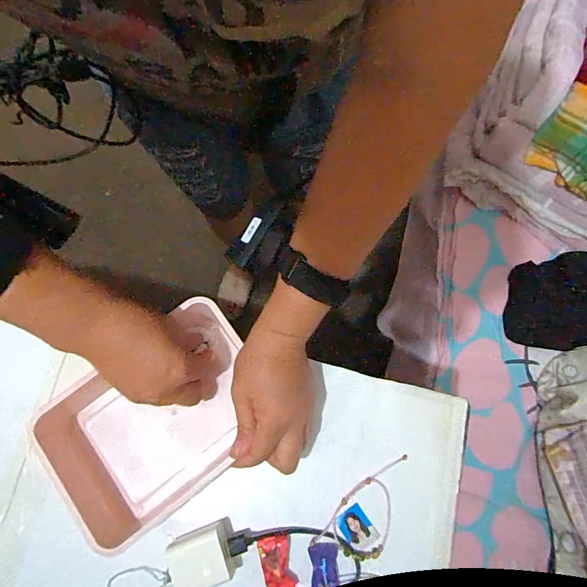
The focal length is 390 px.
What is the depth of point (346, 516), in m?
0.36
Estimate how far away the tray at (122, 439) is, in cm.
37.9
